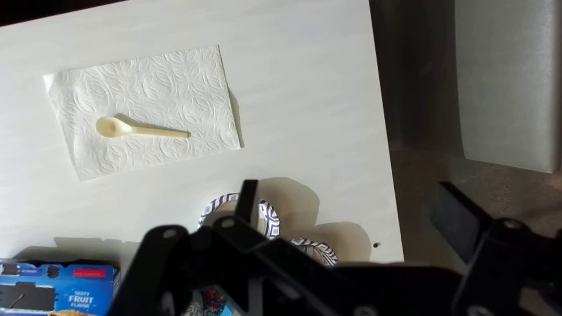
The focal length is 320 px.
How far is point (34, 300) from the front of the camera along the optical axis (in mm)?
560

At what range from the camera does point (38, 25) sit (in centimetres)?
49.5

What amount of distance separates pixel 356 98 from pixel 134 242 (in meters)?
0.492

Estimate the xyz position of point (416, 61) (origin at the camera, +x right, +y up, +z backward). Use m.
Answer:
(0.348, 0.256, -0.843)

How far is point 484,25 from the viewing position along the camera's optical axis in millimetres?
627

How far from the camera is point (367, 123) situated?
606 millimetres

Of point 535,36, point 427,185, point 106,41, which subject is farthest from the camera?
point 427,185

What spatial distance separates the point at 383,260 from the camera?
2.258ft

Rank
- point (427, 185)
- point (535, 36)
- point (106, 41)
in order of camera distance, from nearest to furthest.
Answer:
point (106, 41)
point (535, 36)
point (427, 185)

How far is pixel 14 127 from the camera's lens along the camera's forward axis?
1.721 ft

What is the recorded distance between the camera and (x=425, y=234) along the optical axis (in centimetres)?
158.3

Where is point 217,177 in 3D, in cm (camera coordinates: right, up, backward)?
(-12.0, -3.3, -59.3)

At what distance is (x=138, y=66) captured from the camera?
529mm

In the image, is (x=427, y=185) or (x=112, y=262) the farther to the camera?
(x=427, y=185)

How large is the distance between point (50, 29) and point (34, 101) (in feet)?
0.381

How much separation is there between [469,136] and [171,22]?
0.669 m

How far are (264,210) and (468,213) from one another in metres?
0.491

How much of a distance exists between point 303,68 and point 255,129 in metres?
0.136

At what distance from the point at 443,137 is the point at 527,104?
24.4 centimetres

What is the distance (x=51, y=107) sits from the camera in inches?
20.69

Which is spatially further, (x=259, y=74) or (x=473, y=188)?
(x=473, y=188)

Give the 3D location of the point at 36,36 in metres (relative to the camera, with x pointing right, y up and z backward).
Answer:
(-0.381, 0.189, -0.498)

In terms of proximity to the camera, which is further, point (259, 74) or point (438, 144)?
point (438, 144)
